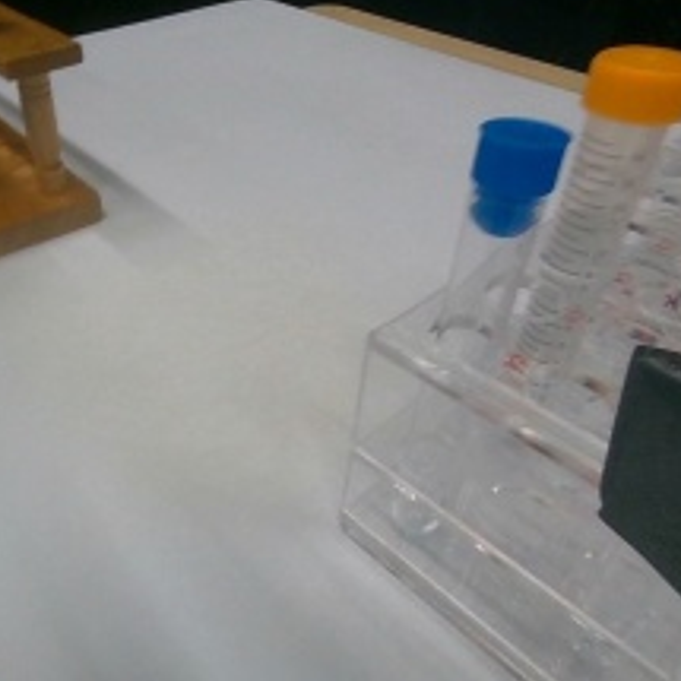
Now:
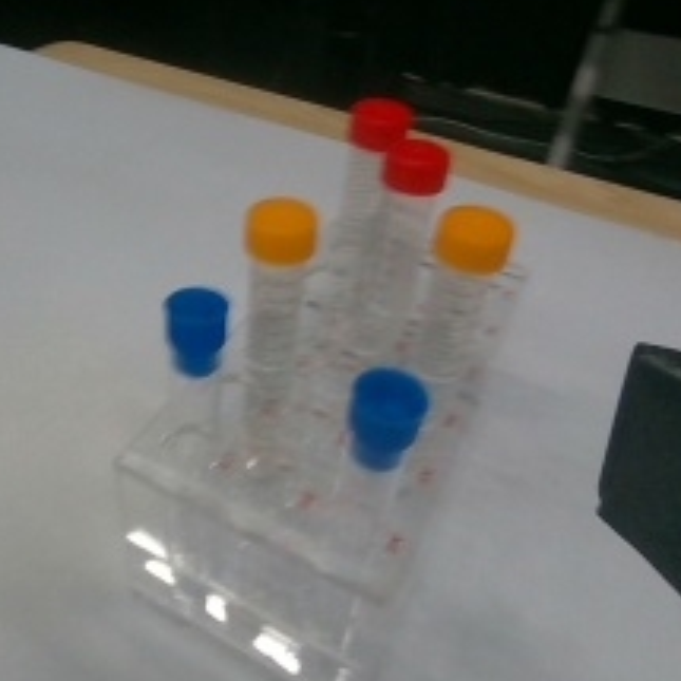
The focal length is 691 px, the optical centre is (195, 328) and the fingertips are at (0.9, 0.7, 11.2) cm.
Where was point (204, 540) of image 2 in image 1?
[463, 454]
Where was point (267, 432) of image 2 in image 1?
[563, 344]
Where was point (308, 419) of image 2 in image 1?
[625, 339]
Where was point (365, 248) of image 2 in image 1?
out of view
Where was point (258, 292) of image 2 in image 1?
[579, 181]
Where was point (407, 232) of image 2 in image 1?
out of view
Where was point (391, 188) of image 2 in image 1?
out of view
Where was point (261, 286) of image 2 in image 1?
[587, 170]
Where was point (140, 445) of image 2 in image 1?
[405, 323]
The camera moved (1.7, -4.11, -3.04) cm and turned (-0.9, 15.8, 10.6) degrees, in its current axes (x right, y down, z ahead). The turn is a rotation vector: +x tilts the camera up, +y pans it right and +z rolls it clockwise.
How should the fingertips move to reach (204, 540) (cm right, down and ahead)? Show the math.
In image 1: (463, 454)
Lens distortion: small
With the camera's turn undone = (463, 454) rotated by (0.9, -15.8, -10.6) degrees = (277, 404)
Shift in y = 404 - 540 = -136 px
Pixels from centre = 404 - 328 = 76 px
Depth = (focal length * move down - pixels from centre * move ahead) / shift = (691 * (-4.11) - 76 * (-3.04)) / (-136) = (-2840.01 - (-231.04)) / (-136) = -2608.97 / (-136) = 19.2 cm
Right of the camera = (x - centre x) * depth / focal length = (204 - 195) * 19.2 / 691 = 0.3 cm
Down from the camera = (y - centre y) * depth / focal length = (540 - 328) * 19.2 / 691 = 5.9 cm
Offset = (right, down, depth) - fingertips = (0.3, 5.9, 19.2) - (0.9, 0.7, 11.2) = (-0.6, 5.2, 8.0) cm
Is that point where the fingertips would close? no
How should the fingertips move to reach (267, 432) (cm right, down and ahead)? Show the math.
In image 1: (563, 344)
Lens distortion: small
With the camera's turn undone = (563, 344) rotated by (0.9, -15.8, -10.6) degrees = (342, 287)
Shift in y = 287 - 432 = -145 px
Pixels from centre = 287 - 328 = -41 px
Depth = (focal length * move down - pixels from centre * move ahead) / shift = (691 * (-4.11) - (-41) * (-3.04)) / (-145) = (-2840.01 - 124.64) / (-145) = -2964.65 / (-145) = 20.4 cm
Right of the camera = (x - centre x) * depth / focal length = (267 - 195) * 20.4 / 691 = 2.1 cm
Down from the camera = (y - centre y) * depth / focal length = (432 - 328) * 20.4 / 691 = 3.1 cm
Offset = (right, down, depth) - fingertips = (2.1, 3.1, 20.4) - (0.9, 0.7, 11.2) = (1.2, 2.4, 9.2) cm
Is that point where the fingertips would close? no
